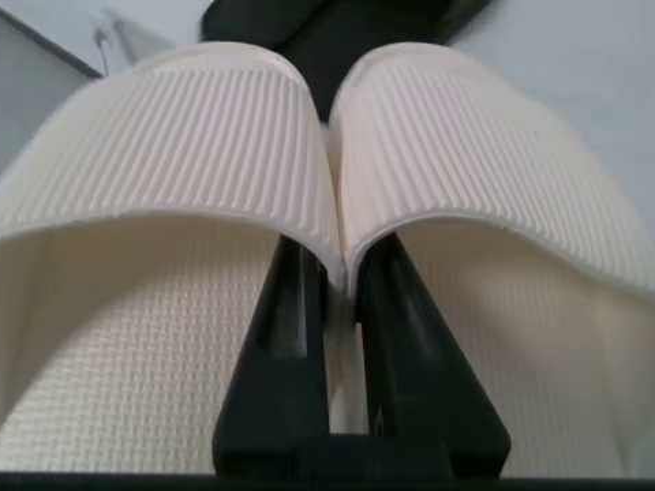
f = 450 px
Of pixel (639, 134) and pixel (397, 85), which one is farther from the camera? Reply in plain English.
Looking at pixel (397, 85) and pixel (639, 134), the one further back is pixel (639, 134).
Which is nearer to the camera, would you say: pixel (584, 34) or pixel (502, 322)? Reply in plain English.
When pixel (584, 34) and pixel (502, 322) are compared by distance to the camera, the closer is pixel (502, 322).
Is the camera more than 21in away from pixel (627, 57)?
No
How much more distant from the viewpoint is pixel (644, 138) than pixel (515, 115)? Reply in plain English.
From the camera, pixel (644, 138) is more distant than pixel (515, 115) by 5.8in.
Estimate the true distance between pixel (397, 85) and pixel (584, 34). Reply in plain English.
A straight line from pixel (397, 85) to pixel (584, 34) would be 10.5in long.
